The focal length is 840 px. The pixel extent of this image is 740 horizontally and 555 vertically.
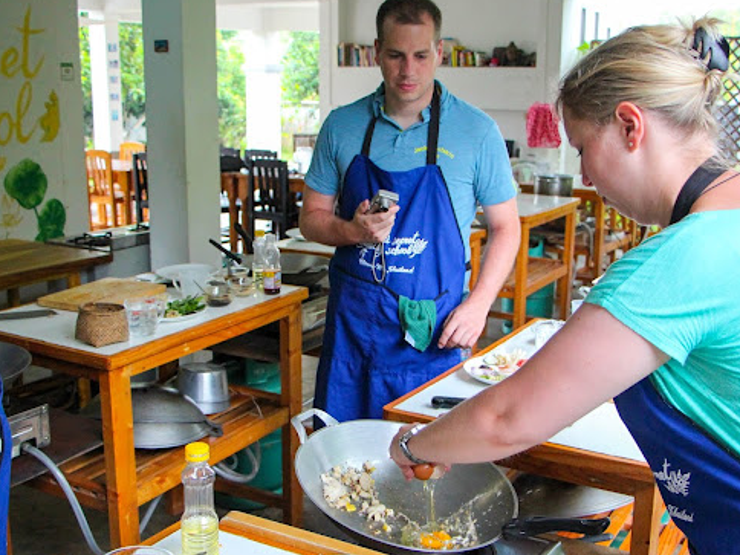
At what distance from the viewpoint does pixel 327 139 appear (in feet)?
8.99

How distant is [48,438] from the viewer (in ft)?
7.70

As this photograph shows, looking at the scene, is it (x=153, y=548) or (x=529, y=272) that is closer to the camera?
(x=153, y=548)

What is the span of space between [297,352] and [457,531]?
1.42m

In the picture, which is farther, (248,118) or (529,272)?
(248,118)

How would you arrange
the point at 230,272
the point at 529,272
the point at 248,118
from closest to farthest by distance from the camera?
1. the point at 230,272
2. the point at 529,272
3. the point at 248,118

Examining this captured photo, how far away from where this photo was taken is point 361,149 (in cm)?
268

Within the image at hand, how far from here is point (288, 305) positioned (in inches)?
118

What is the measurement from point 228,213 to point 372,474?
761cm

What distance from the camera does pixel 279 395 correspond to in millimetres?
3171

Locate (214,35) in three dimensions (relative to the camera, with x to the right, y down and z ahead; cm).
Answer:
(-87, -136, 478)

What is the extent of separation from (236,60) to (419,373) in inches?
665

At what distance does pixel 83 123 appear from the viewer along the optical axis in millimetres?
6137

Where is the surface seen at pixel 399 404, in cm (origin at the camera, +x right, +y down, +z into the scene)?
(8, 33, 221)

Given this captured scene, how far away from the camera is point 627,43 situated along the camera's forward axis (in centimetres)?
125

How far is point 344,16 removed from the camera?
10.2 meters

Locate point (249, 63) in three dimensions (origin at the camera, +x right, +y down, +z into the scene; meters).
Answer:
(-1.99, -3.56, 14.11)

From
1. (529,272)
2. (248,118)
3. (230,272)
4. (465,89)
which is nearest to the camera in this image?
(230,272)

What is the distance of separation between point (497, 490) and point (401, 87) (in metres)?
1.30

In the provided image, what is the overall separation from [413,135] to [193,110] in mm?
2376

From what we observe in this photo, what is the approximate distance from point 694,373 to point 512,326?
14.0ft

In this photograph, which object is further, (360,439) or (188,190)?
(188,190)

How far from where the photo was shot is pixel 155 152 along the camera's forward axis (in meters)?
4.79
